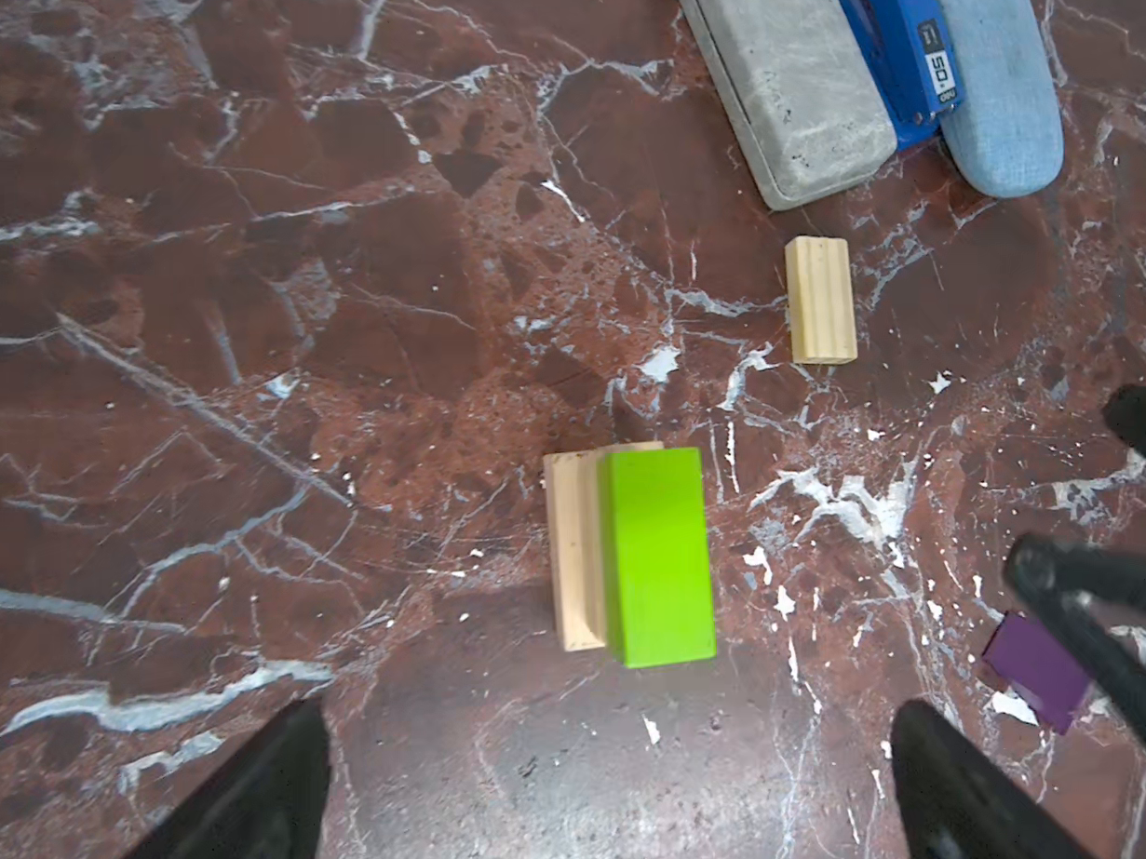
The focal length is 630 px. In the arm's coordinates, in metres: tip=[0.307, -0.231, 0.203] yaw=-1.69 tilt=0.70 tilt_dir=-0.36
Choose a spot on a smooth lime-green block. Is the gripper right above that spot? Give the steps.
Smooth lime-green block: pixel (653, 492)
Going straight down, the gripper lands at: (522, 599)
Error right in the image ≈ 0.033 m
Error up in the image ≈ 0.039 m
Image right, in the arm's axes = (cos(yaw), sin(yaw)) = (cos(-1.69), sin(-1.69)) = (-0.119, -0.993)
Image up, in the arm's axes = (-sin(yaw), cos(yaw)) = (0.993, -0.119)
Move = error right × image right + error up × image up = 0.033 × (-0.119, -0.993) + 0.039 × (0.993, -0.119) = (0.035, -0.037) m
Target = tip + move = (0.307, -0.231) + (0.035, -0.037) = (0.342, -0.268) m
Length of the move = √(0.035² + (-0.037)²) = 0.051 m
Lined up (within 0.02 m)? 0.051 ≥ 0.02, so no
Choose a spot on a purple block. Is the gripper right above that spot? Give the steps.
Purple block: pixel (1026, 655)
Going straight down, the gripper lands at: (522, 599)
Error right in the image ≈ 0.255 m
Error up in the image ≈ -0.032 m
Image right, in the arm's axes = (cos(yaw), sin(yaw)) = (cos(-1.69), sin(-1.69)) = (-0.119, -0.993)
Image up, in the arm's axes = (-sin(yaw), cos(yaw)) = (0.993, -0.119)
Move = error right × image right + error up × image up = 0.255 × (-0.119, -0.993) + (-0.032) × (0.993, -0.119) = (-0.062, -0.249) m
Target = tip + move = (0.307, -0.231) + (-0.062, -0.249) = (0.245, -0.480) m
Length of the move = √((-0.062)² + (-0.249)²) = 0.257 m
Lined up (within 0.02 m)? 0.257 ≥ 0.02, so no
